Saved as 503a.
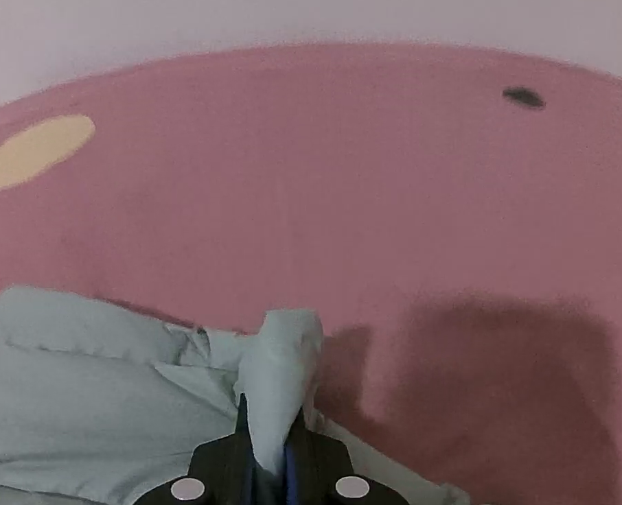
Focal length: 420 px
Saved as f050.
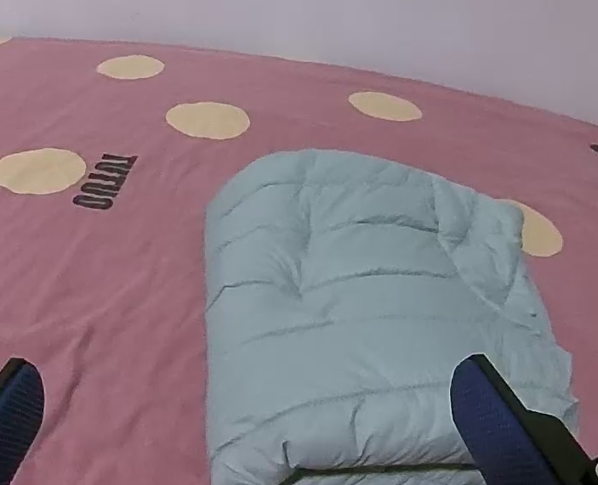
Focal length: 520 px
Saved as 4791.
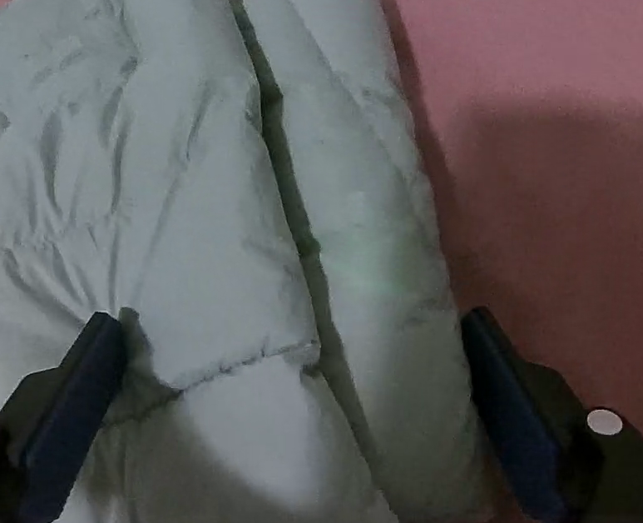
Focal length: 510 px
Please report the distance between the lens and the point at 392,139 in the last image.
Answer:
120 mm
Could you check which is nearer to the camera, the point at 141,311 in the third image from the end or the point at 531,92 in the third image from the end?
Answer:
The point at 141,311 in the third image from the end
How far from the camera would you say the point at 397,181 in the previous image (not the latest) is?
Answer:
422 mm
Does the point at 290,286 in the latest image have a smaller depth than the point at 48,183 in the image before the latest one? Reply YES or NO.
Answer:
YES
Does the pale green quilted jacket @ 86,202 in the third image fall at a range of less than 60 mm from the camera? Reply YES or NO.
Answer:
NO
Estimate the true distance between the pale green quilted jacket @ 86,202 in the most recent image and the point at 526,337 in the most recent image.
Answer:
123 mm
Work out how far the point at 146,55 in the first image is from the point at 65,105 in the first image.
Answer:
98 mm
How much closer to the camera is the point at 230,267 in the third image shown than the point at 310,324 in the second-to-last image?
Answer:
195 mm
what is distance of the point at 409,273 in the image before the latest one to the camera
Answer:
345 mm
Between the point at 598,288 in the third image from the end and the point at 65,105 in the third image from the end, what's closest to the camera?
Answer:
The point at 598,288 in the third image from the end
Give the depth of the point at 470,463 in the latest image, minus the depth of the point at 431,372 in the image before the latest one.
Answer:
-185 mm
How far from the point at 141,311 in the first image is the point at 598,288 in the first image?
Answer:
204 mm
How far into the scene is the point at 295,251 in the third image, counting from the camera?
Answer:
110 mm
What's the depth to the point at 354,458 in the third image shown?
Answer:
91 mm
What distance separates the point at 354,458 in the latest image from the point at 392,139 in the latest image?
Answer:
73 mm
